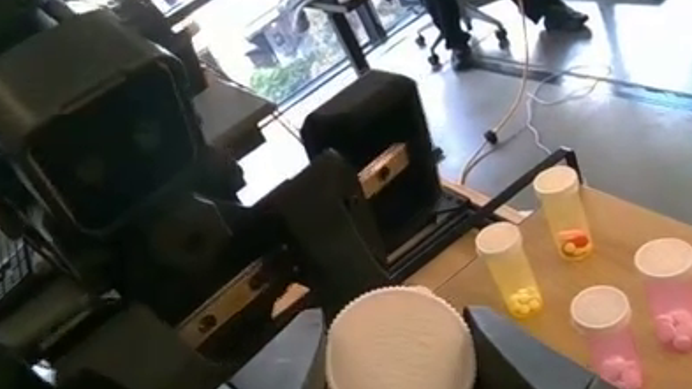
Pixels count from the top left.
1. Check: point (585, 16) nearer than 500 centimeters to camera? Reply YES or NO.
YES
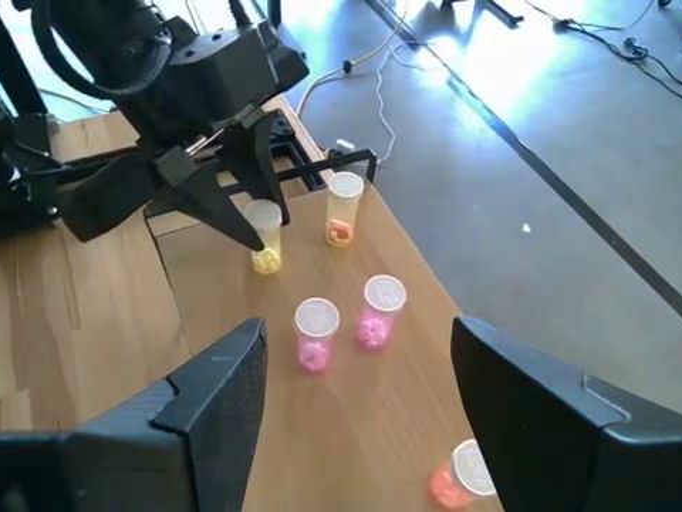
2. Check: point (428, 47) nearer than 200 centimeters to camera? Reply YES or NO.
NO
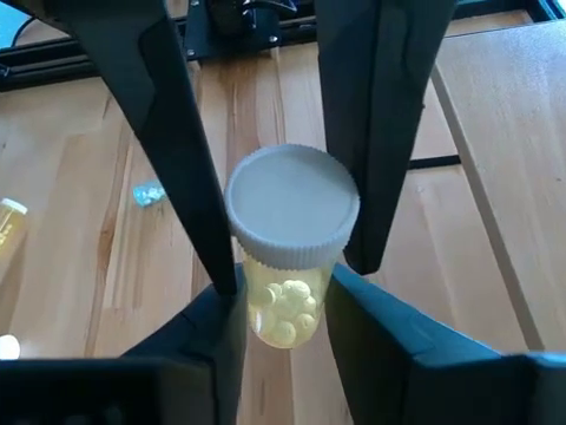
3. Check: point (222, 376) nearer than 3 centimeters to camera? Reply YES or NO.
NO
